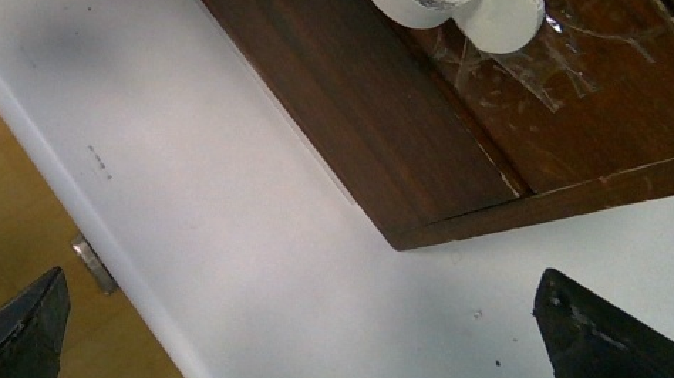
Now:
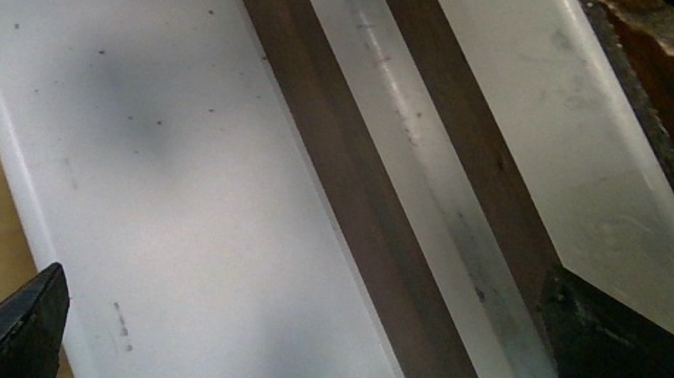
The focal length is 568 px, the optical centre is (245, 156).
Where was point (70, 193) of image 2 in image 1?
[31, 72]
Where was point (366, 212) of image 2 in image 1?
[262, 25]
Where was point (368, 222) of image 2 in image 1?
[266, 32]
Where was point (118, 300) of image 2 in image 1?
[91, 143]
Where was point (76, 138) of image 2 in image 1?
[25, 30]
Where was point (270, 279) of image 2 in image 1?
[206, 108]
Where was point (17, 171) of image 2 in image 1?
out of view
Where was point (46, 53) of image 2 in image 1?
out of view
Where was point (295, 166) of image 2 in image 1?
[203, 24]
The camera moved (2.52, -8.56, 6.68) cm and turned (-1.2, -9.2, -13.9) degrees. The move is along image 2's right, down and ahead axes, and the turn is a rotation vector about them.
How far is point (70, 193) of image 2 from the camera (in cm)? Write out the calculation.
Match in image 1: (31, 72)
Lens distortion: small
With the camera's turn undone = (31, 72) rotated by (1.2, 9.2, 13.9) degrees = (155, 27)
Parallax in y = 27 - 193 = -166 px
Pixels from centre = 27 - 156 = -129 px
Depth = (focal length * move down - pixels from centre * move ahead) / parallax = (568 * (-8.56) - (-129) * 6.68) / (-166) = (-4862.08 - (-861.72)) / (-166) = -4000.36 / (-166) = 24.1 cm
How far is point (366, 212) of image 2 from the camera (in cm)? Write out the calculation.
Match in image 1: (262, 25)
Lens distortion: small
With the camera's turn undone = (262, 25) rotated by (1.2, 9.2, 13.9) degrees = (388, 29)
Parallax in y = 29 - 212 = -183 px
Pixels from centre = 29 - 156 = -127 px
Depth = (focal length * move down - pixels from centre * move ahead) / parallax = (568 * (-8.56) - (-127) * 6.68) / (-183) = (-4862.08 - (-848.36)) / (-183) = -4013.72 / (-183) = 21.9 cm
